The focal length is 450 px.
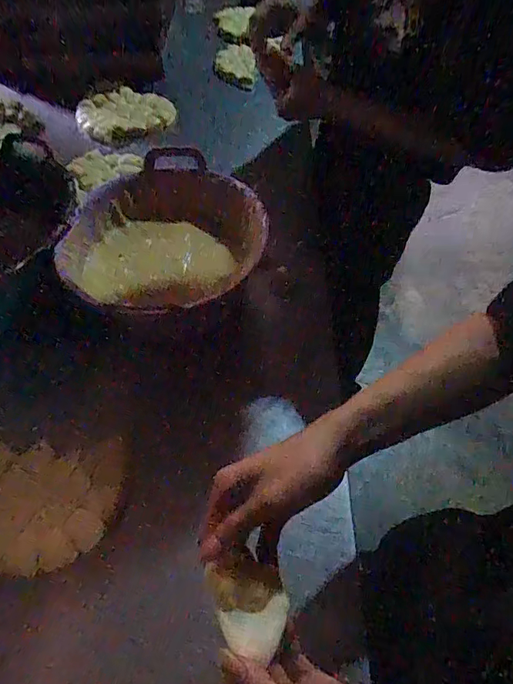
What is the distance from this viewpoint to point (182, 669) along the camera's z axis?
464 mm

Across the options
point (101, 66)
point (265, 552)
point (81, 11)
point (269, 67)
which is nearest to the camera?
point (265, 552)

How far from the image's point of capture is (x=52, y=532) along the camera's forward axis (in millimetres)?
501

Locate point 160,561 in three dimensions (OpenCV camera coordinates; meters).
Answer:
(-0.110, 0.251, 0.506)

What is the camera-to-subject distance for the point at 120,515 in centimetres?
51.7

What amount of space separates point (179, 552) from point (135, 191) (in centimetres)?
52.4

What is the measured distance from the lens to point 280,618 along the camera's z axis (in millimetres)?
322

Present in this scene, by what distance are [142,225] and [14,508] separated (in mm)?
422

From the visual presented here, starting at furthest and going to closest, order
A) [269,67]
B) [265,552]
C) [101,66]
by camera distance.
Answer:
[101,66], [269,67], [265,552]

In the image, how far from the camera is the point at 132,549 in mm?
506

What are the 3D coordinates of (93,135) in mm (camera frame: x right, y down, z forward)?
(-325, -411, 904)

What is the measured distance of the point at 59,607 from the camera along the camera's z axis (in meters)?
0.476

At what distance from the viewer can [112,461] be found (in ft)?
1.789

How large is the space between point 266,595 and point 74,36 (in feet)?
3.317

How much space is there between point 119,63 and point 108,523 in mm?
838

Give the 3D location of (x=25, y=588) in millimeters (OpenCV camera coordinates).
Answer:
(-250, 267, 477)

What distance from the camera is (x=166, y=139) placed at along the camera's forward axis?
3.028 feet

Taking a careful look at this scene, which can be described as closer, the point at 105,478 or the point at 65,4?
the point at 105,478

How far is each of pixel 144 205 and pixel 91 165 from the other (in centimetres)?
20.6

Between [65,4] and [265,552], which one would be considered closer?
[265,552]

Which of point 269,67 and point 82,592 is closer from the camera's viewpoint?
point 82,592

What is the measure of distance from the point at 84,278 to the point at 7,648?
0.431 meters

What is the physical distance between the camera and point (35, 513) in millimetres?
505
